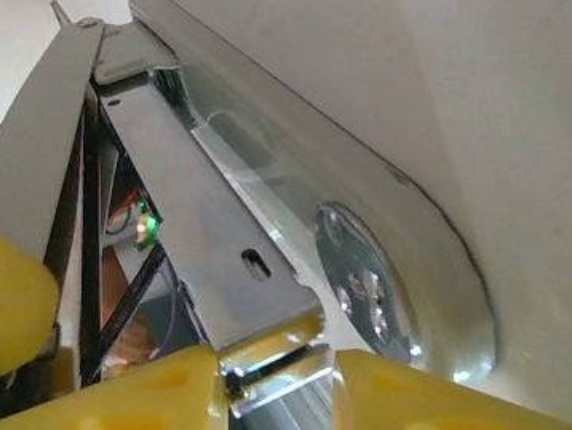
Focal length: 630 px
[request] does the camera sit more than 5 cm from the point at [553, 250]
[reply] yep
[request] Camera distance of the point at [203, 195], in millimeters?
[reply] Depth: 118 mm.
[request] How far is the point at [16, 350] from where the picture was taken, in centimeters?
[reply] Around 7.8 cm.
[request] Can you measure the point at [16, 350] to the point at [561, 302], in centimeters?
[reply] Close to 6.4 cm.
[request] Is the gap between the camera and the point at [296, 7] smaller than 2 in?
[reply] nope
